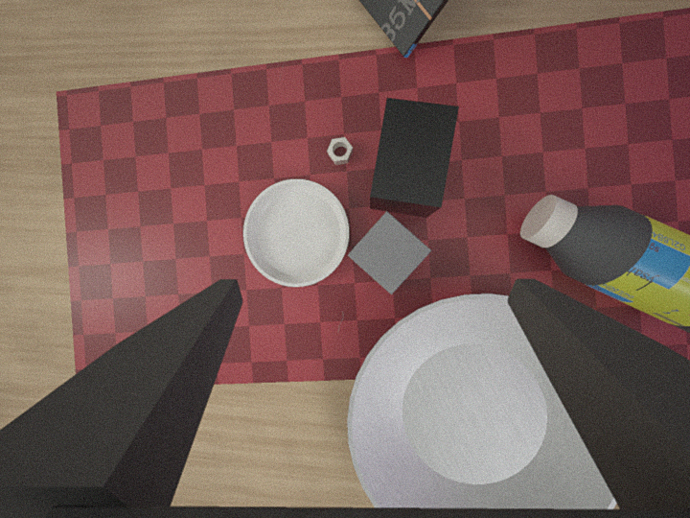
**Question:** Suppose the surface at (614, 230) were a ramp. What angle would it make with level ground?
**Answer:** Approx. 28 deg

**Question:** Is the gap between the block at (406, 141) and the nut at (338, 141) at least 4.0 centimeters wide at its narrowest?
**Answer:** Nope

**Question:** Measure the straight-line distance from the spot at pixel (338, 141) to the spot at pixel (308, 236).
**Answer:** Approx. 7.2 centimeters

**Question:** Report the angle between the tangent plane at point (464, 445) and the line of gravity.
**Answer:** Approx. 90 deg

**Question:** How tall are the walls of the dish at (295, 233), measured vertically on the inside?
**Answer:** Approx. 0.9 centimeters

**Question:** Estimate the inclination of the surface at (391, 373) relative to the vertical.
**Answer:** Approx. 58 deg

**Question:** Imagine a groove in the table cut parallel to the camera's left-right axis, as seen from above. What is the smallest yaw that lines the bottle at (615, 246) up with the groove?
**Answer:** Approx. 26 deg

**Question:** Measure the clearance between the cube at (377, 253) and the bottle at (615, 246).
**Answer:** Approx. 6.1 centimeters

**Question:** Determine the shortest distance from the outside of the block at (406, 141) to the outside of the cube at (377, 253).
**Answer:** Approx. 0.6 centimeters

